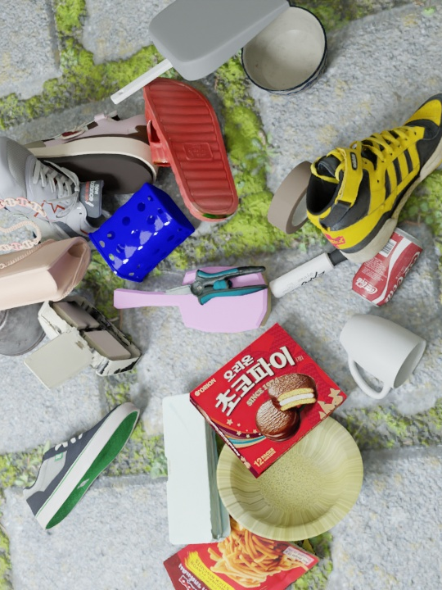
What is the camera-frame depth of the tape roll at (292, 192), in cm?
97.9
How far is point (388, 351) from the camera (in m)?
0.92
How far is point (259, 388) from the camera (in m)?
0.96
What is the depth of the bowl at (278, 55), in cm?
101.2
